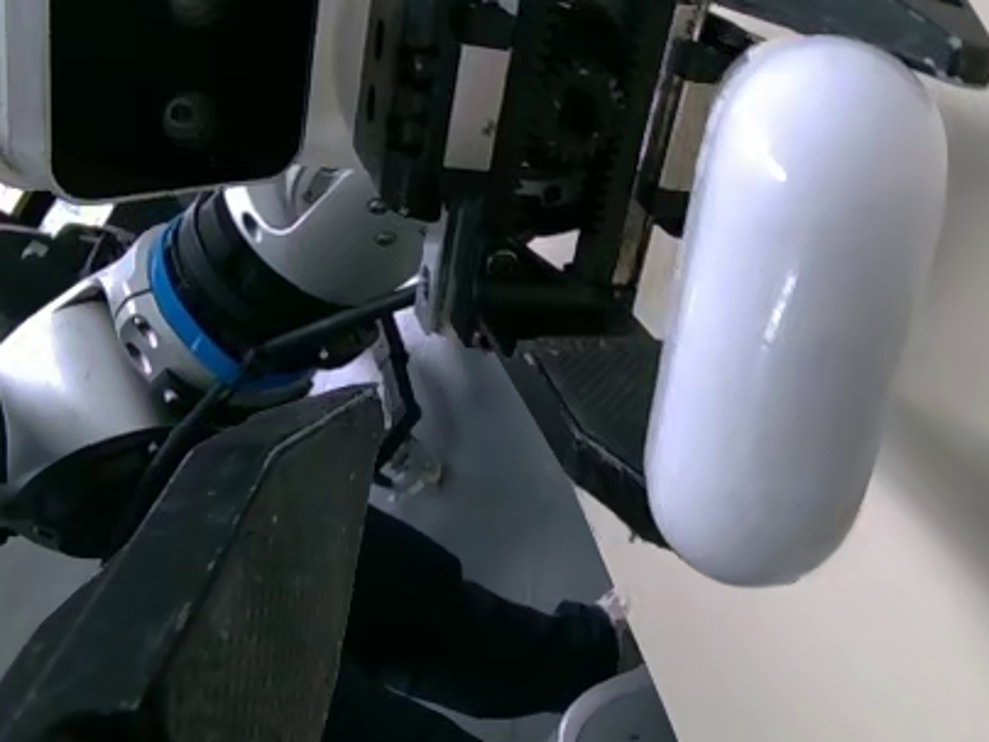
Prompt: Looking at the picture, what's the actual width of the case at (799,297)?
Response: Roughly 21 millimetres

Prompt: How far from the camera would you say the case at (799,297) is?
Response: Roughly 77 millimetres

